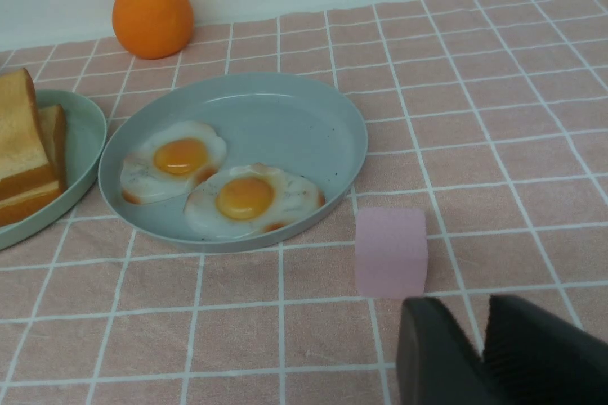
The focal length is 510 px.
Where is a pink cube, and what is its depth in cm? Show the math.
Position in the image: (391, 241)
Edges: (391, 208), (391, 297)
Size in pixels = 297 - 208 = 89 px
Real size ≈ 4.8 cm
Distance = focal length * real size / size in pixels = 510 * 4.8 / 89 = 27.5 cm
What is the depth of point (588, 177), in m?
0.316
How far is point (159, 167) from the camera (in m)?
0.370
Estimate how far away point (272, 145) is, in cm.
38.0
